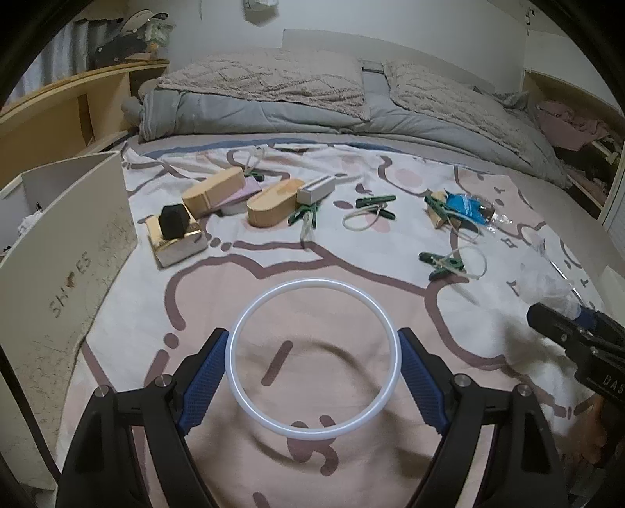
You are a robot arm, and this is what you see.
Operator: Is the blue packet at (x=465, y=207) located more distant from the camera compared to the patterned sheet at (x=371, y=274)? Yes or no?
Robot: yes
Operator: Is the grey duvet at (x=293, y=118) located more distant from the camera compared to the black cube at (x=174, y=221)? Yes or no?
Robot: yes
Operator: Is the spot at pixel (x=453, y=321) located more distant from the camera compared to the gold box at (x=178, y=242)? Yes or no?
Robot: no
